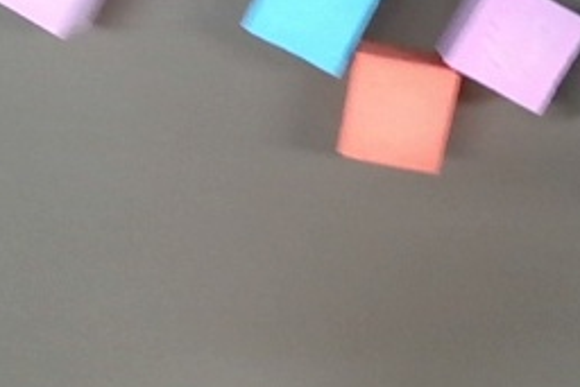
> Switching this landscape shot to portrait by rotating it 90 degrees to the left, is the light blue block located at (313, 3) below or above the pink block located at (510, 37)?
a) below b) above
a
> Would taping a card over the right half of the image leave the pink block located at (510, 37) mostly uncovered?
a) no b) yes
a
